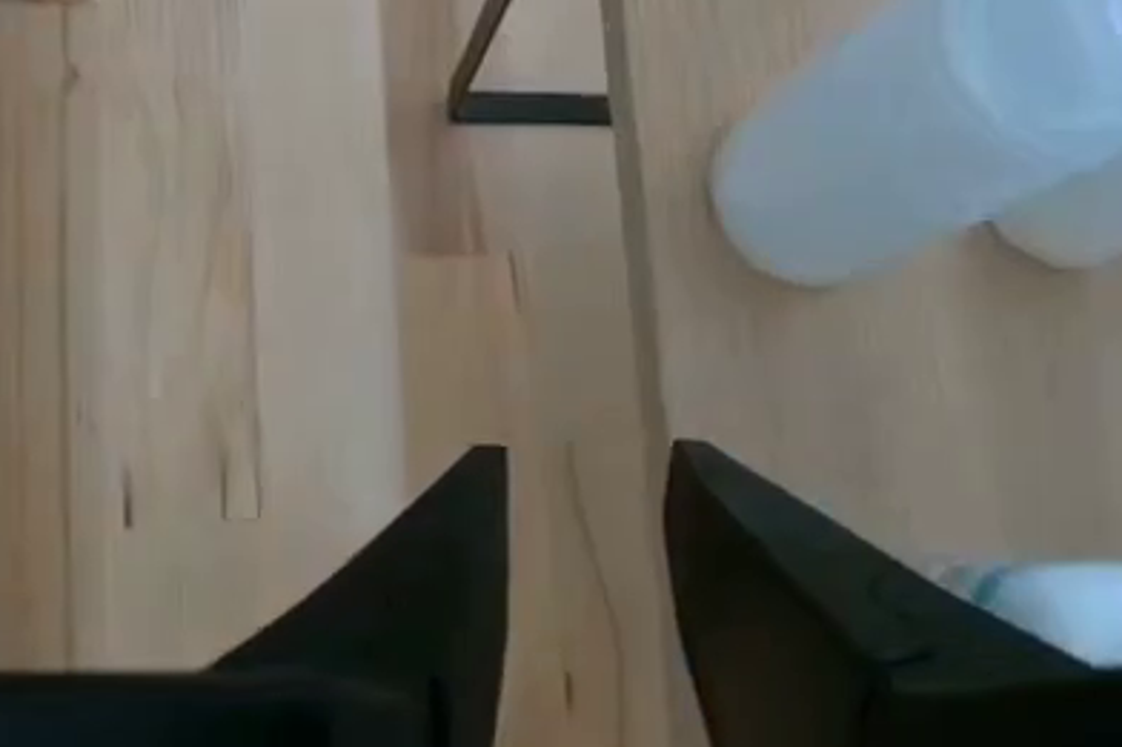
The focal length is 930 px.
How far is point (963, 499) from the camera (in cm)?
16.0
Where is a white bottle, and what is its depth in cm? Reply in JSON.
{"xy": [988, 90], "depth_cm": 10.9}
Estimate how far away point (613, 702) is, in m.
0.285
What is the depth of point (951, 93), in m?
0.112
